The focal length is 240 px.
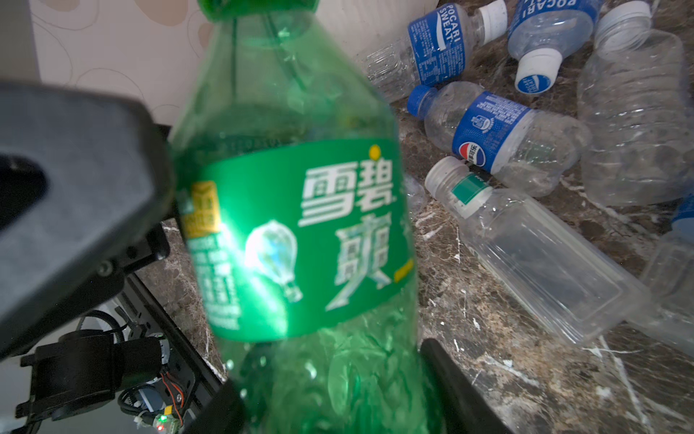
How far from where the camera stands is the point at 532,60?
0.694 ft

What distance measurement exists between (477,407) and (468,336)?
19.7 centimetres

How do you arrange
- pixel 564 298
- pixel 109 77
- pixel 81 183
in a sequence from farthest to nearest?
pixel 109 77 > pixel 564 298 > pixel 81 183

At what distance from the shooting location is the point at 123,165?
1.45 inches

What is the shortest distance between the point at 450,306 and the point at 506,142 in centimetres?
14.9

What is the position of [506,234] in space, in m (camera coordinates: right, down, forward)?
(0.123, 0.014, 0.187)

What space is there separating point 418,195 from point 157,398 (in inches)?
19.61

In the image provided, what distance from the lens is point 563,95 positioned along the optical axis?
233 millimetres

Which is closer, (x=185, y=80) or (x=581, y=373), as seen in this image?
(x=581, y=373)

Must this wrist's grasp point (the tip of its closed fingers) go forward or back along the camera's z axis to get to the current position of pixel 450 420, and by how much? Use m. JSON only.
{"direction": "back", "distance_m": 0.031}

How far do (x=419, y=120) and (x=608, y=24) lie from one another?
0.546 ft

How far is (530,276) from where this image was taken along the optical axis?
0.171 metres

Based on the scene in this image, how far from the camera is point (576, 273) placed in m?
0.159

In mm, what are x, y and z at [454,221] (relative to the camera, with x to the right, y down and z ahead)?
(112, 7, 254)

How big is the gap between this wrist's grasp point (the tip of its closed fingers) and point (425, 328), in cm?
18.0

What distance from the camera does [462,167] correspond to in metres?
0.227

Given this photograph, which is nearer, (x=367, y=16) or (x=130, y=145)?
(x=130, y=145)

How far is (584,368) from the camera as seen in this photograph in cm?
19.2

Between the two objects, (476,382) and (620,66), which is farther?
(620,66)

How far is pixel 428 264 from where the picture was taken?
25.7 cm

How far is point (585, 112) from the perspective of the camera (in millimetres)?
203

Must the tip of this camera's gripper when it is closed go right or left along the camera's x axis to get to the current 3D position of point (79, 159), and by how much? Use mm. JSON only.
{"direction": "left", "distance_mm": 39}

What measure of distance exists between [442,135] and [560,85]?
0.400 ft

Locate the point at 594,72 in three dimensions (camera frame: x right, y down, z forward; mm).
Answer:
(210, -113, 205)

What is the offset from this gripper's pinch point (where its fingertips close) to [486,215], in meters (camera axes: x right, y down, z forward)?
(0.116, -0.050, 0.107)

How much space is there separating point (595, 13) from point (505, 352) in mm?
273

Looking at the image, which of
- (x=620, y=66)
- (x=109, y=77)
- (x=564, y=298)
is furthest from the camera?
(x=109, y=77)
